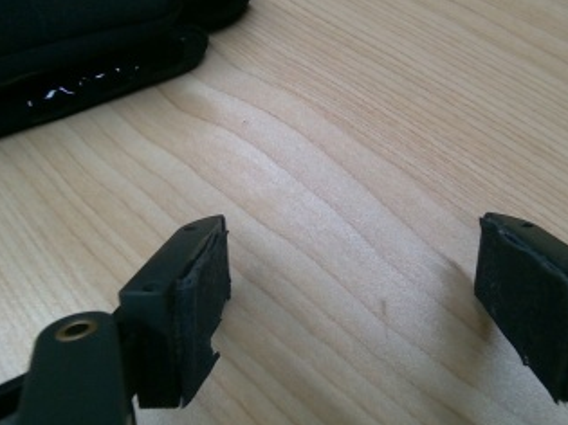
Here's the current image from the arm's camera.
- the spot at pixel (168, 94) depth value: 5.7 inches
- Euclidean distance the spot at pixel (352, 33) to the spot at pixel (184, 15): 2.6 inches
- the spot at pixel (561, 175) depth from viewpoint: 4.6 inches
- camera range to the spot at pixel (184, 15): 5.9 inches
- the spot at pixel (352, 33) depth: 6.1 inches
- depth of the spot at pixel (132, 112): 5.5 inches
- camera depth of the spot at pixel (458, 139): 5.0 inches
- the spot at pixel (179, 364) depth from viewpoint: 2.6 inches
